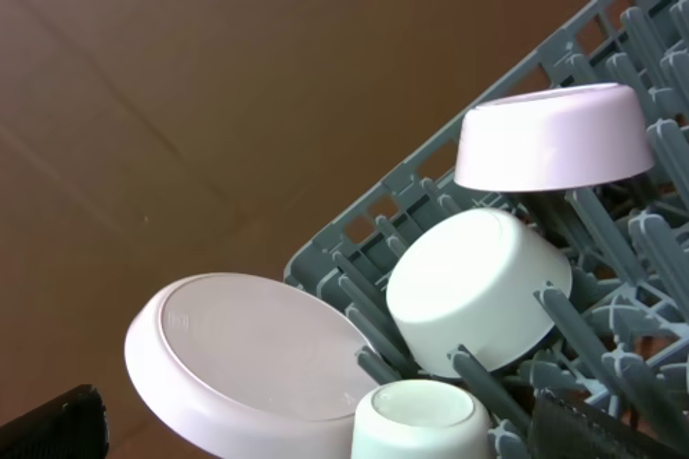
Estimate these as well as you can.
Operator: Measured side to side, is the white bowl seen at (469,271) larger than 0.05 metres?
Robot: Yes
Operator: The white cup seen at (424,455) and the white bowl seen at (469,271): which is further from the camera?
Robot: The white bowl is deeper.
